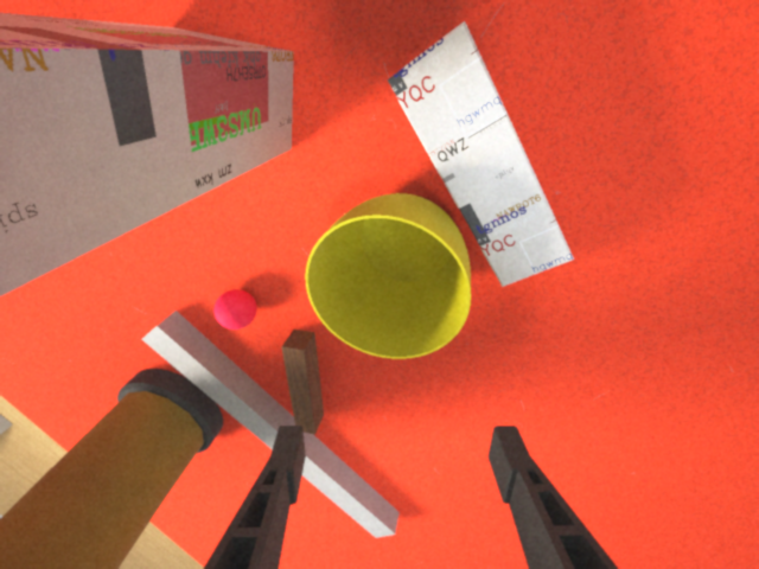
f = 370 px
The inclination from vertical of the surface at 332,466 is 0°.
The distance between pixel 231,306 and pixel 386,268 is 98 mm.
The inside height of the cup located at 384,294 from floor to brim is 52 mm.
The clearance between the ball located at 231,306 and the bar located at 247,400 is 47 mm.
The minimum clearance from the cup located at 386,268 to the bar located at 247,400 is 144 mm.
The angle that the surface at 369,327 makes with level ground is 87°.
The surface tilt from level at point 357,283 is 75°.
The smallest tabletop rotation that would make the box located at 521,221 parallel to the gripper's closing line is 55°.
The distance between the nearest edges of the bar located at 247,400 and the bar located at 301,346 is 16 mm.
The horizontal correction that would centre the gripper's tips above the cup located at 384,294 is 32 mm.
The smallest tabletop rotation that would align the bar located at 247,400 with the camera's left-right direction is 50°.
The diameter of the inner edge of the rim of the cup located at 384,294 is 67 mm.
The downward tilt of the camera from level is 56°.
